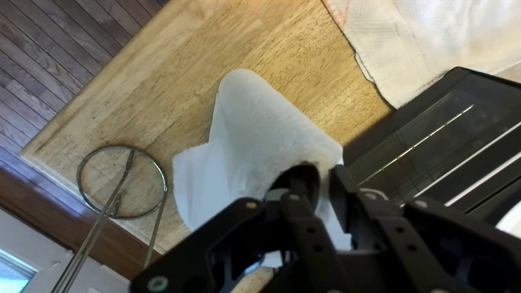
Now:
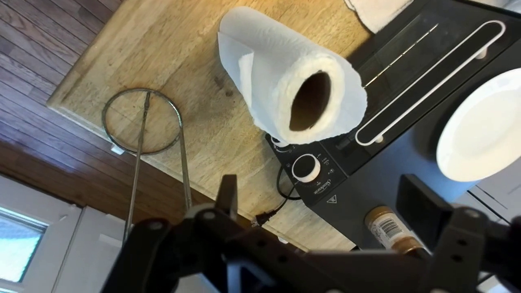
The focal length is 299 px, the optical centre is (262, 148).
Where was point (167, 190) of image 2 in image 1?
hidden
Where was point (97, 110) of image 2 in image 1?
[73, 165]
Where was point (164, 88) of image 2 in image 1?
[150, 147]
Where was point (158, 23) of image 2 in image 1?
[152, 79]
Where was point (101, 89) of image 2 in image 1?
[80, 143]
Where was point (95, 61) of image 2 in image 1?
[78, 112]
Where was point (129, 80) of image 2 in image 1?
[113, 135]
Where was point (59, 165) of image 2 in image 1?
[64, 207]
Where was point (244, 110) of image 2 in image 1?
hidden
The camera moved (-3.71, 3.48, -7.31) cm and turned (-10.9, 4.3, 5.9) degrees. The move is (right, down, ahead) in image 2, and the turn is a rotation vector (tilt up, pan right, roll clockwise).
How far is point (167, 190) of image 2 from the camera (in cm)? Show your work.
Same point in image 1: hidden, so can't triangulate
Depth by eye ~ 171.6 cm
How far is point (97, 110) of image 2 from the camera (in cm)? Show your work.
Same point in image 1: (73, 165)
Lens distortion: small
With the camera's turn undone = (73, 165) rotated by (10.9, -4.3, -5.9) degrees = (40, 129)
Parallax in x = 40 - 97 = -57 px
Pixels from centre = 40 - 262 = -222 px
Depth = (focal length * move right - pixels from centre * move ahead) / parallax = (299 * (-3.71) - (-222) * (-7.31)) / (-57) = (-1109.29 - 1622.82) / (-57) = -2732.11 / (-57) = 47.9 cm
